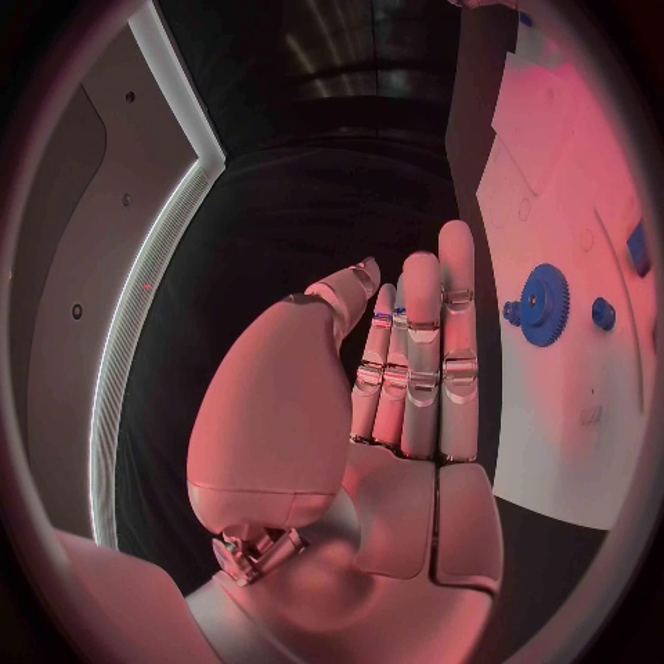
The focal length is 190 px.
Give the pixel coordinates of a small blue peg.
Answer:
(605,314)

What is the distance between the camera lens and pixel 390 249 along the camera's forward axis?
0.691 m

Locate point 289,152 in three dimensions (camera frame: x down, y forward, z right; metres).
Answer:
(-0.955, 1.016, -0.304)

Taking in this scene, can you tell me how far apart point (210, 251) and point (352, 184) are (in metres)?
0.783

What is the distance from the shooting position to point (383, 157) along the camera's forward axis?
34.45 inches

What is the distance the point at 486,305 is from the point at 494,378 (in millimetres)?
91

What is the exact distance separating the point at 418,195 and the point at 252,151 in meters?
1.262

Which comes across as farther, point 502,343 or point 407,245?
point 407,245

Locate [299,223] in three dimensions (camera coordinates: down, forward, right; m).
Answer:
(-0.398, 0.794, -0.164)

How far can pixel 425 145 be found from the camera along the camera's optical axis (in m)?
0.892

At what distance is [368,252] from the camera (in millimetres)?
701

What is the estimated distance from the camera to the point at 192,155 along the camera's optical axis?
2.966ft

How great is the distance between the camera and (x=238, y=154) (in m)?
1.161

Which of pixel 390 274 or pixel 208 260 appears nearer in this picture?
pixel 390 274

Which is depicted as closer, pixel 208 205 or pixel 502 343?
pixel 502 343

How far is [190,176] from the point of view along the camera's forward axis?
3.071 ft

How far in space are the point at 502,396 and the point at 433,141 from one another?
129.5 centimetres

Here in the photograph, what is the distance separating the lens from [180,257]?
0.889 meters
